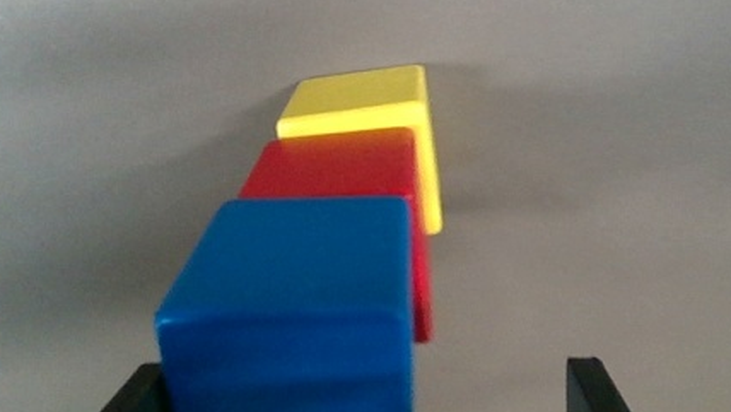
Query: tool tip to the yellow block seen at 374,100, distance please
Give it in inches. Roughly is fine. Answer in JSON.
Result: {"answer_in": 4}
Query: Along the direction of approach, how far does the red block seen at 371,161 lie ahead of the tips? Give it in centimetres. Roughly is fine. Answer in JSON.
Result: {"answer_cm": 3}
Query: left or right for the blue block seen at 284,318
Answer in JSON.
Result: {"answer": "left"}
